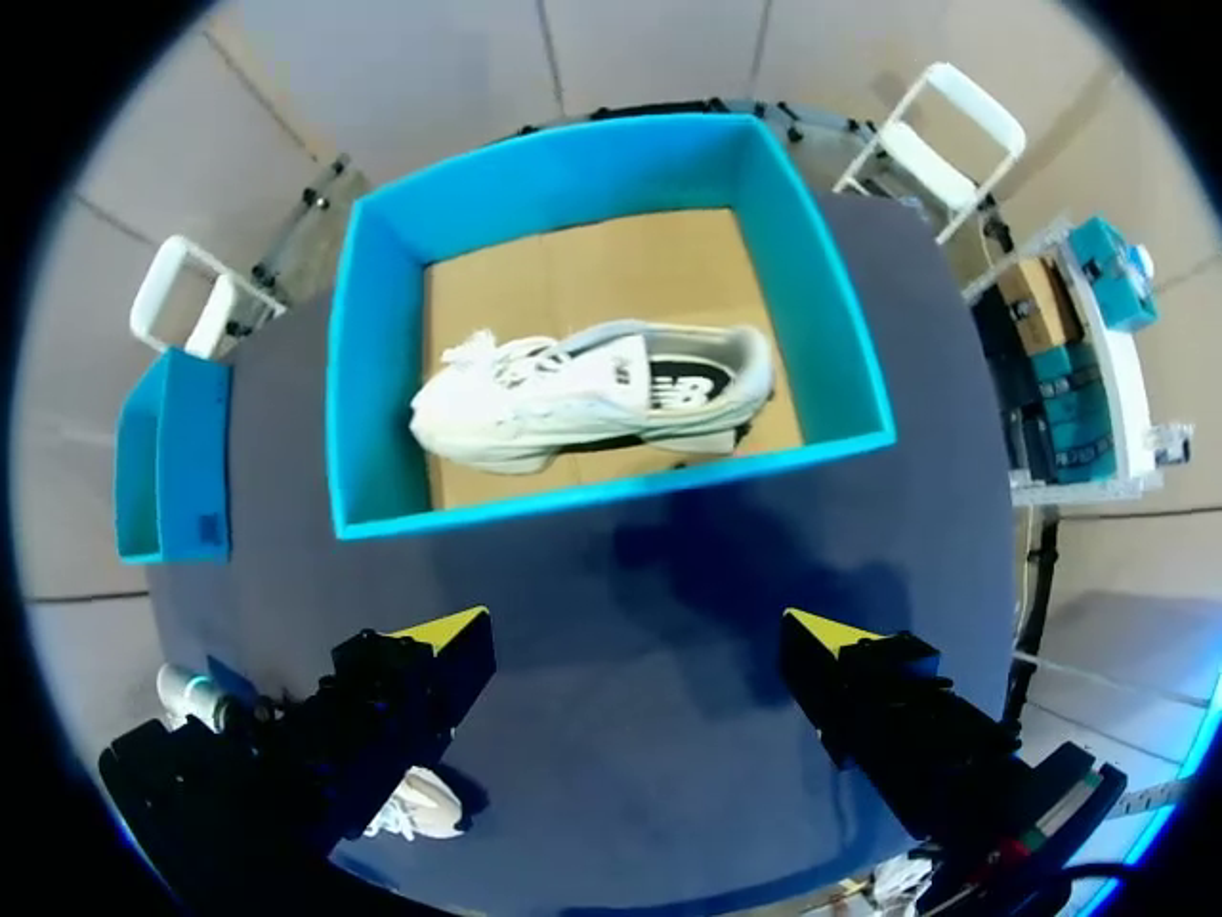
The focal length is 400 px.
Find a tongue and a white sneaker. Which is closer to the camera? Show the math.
Tongue: at (613, 371), depth ≈ 25.6 cm
White sneaker: at (673, 386), depth ≈ 31.5 cm
Depths: 25.6 < 31.5
Closer to the camera: tongue
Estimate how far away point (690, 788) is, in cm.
32.5
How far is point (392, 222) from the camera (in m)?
0.279
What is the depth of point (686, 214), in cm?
37.2
